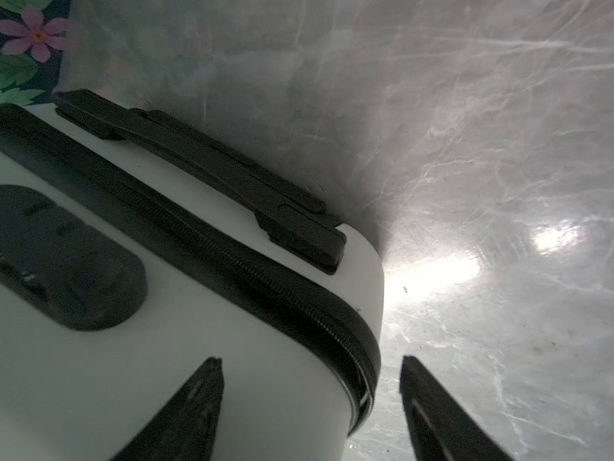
(1) which is deeper pixel (613, 208) or pixel (45, 57)
a: pixel (45, 57)
b: pixel (613, 208)
Solution: a
(2) Find the distance between pixel (524, 421) and the camera.
a: 486 mm
b: 247 mm
Solution: b
(3) Tell me if pixel (443, 356) is farther away than pixel (51, 130).
a: Yes
b: No
Solution: a
(4) Say the depth of pixel (446, 158).
a: 166 mm
b: 279 mm
c: 785 mm
d: 468 mm
Solution: a
(5) Range to pixel (283, 176)?
a: 222 mm
b: 376 mm
c: 635 mm
d: 132 mm
Solution: a
